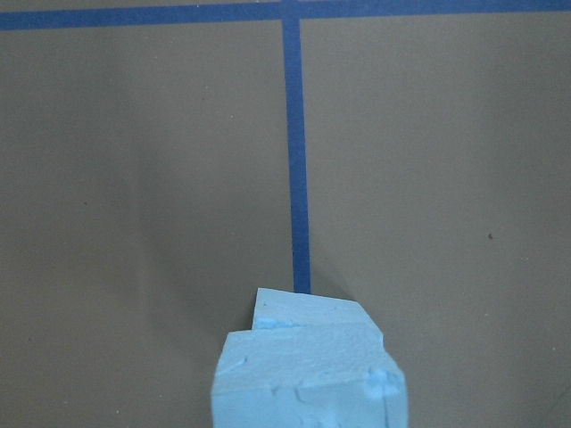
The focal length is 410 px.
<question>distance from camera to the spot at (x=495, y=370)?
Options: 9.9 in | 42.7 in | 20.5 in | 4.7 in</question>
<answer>9.9 in</answer>
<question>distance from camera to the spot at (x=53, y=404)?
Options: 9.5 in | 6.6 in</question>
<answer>9.5 in</answer>
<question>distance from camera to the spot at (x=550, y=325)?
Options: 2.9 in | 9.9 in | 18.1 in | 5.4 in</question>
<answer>9.9 in</answer>
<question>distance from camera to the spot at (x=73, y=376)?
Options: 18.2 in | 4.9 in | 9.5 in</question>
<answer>9.5 in</answer>
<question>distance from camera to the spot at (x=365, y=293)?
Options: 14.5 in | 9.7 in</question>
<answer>9.7 in</answer>
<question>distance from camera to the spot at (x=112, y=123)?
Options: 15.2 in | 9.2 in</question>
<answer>9.2 in</answer>
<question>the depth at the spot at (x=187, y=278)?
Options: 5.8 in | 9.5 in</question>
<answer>9.5 in</answer>
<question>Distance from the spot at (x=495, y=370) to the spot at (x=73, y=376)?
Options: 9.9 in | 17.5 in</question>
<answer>9.9 in</answer>
